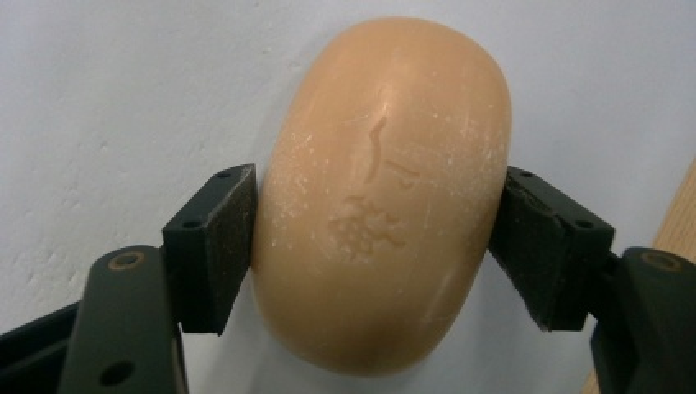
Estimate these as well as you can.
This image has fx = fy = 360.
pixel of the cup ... no cup in view
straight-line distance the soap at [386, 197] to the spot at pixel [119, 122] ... 89 millimetres
